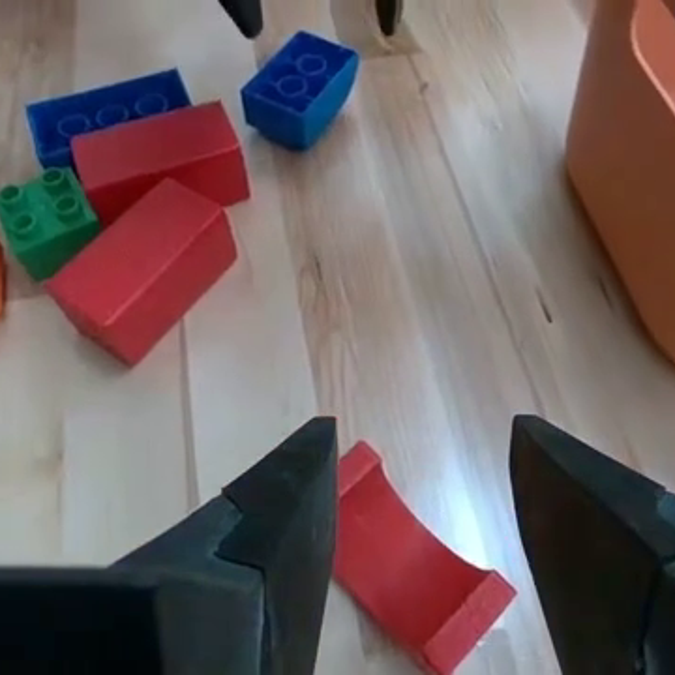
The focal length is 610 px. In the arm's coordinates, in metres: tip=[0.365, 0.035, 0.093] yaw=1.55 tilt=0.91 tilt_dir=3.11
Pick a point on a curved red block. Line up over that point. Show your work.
Curved red block: pixel (435, 600)
Where the gripper would land: (393, 553)
Gap right in the picture ≈ 0.011 m
Gap up in the picture ≈ -0.014 m
Picture right, in the arm's axes = (cos(yaw), sin(yaw)) = (cos(1.55), sin(1.55)) = (0.021, 1.000)
Picture up, in the arm's axes = (-sin(yaw), cos(yaw)) = (-1.000, 0.021)
Move = gap right · picture right + gap up · picture up = 0.011 · (0.021, 1.000) + (-0.014) · (-1.000, 0.021) = (0.014, 0.011) m
Target = tip + move = (0.365, 0.035) + (0.014, 0.011) = (0.379, 0.046) m
Length of the move = √(0.014² + 0.011²) = 0.018 m
Lined up to begin with (within 0.02 m)? 0.018 < 0.02, so yes
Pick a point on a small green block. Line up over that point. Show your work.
Small green block: pixel (44, 209)
Where the gripper would land: (393, 553)
Gap right in the picture ≈ -0.131 m
Gap up in the picture ≈ 0.121 m
Picture right, in the arm's axes = (cos(yaw), sin(yaw)) = (cos(1.55), sin(1.55)) = (0.021, 1.000)
Picture up, in the arm's axes = (-sin(yaw), cos(yaw)) = (-1.000, 0.021)
Move = gap right · picture right + gap up · picture up = -0.131 · (0.021, 1.000) + 0.121 · (-1.000, 0.021) = (-0.124, -0.128) m
Target = tip + move = (0.365, 0.035) + (-0.124, -0.128) = (0.241, -0.093) m
Length of the move = √((-0.124)² + (-0.128)²) = 0.178 m
Lined up to begin with (within 0.02 m)? 0.178 ≥ 0.02, so no
